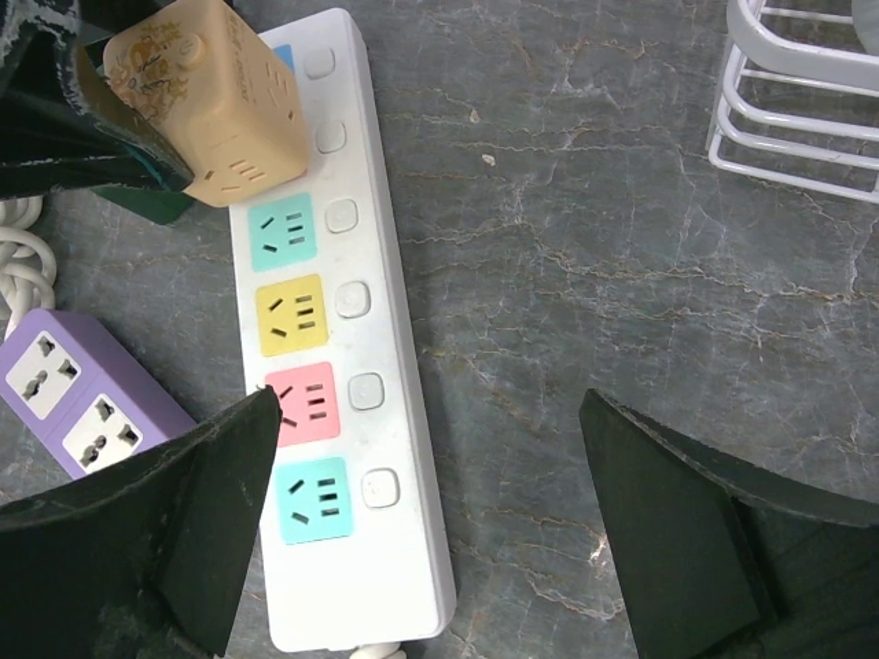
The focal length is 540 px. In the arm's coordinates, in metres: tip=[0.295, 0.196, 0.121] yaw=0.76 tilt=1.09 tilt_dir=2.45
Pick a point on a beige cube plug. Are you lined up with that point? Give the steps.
Beige cube plug: pixel (190, 67)
Where the gripper would land, going straight down: (485, 421)
Error right in the picture ≈ -0.089 m
Error up in the picture ≈ 0.125 m
Picture right, in the arm's axes = (cos(yaw), sin(yaw)) = (cos(0.76), sin(0.76)) = (0.725, 0.689)
Picture up, in the arm's axes = (-sin(yaw), cos(yaw)) = (-0.689, 0.725)
Move = error right × picture right + error up × picture up = -0.089 × (0.725, 0.689) + 0.125 × (-0.689, 0.725) = (-0.151, 0.029) m
Target = tip + move = (0.295, 0.196) + (-0.151, 0.029) = (0.144, 0.225) m
Distance to move = √((-0.151)² + 0.029²) = 0.154 m
Lined up (within 0.02 m)? 0.154 ≥ 0.02, so no
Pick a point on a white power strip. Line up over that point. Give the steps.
White power strip: pixel (355, 548)
Where the gripper would land, going straight down: (485, 421)
Error right in the picture ≈ -0.052 m
Error up in the picture ≈ -0.053 m
Picture right, in the arm's axes = (cos(yaw), sin(yaw)) = (cos(0.76), sin(0.76)) = (0.725, 0.689)
Picture up, in the arm's axes = (-sin(yaw), cos(yaw)) = (-0.689, 0.725)
Move = error right × picture right + error up × picture up = -0.052 × (0.725, 0.689) + (-0.053) × (-0.689, 0.725) = (-0.001, -0.074) m
Target = tip + move = (0.295, 0.196) + (-0.001, -0.074) = (0.294, 0.122) m
Distance to move = √((-0.001)² + (-0.074)²) = 0.074 m
Lined up before the move (within 0.02 m)? 0.074 ≥ 0.02, so no
